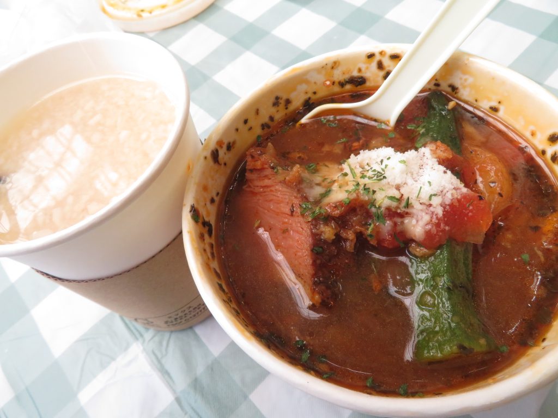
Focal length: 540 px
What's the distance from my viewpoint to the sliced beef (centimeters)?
17.1 centimetres
